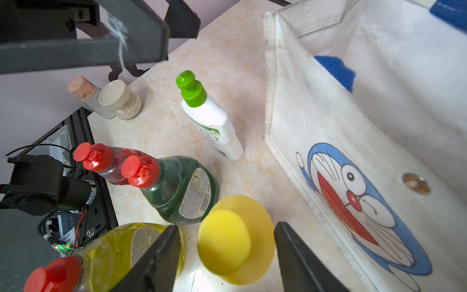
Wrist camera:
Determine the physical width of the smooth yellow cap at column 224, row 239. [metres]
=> Approx. 0.027 metres.
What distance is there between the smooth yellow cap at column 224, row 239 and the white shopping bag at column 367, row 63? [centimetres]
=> Approx. 27.3 centimetres.
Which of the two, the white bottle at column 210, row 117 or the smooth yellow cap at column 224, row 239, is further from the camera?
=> The white bottle.
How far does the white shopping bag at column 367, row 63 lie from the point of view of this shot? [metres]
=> Approx. 0.218 metres.
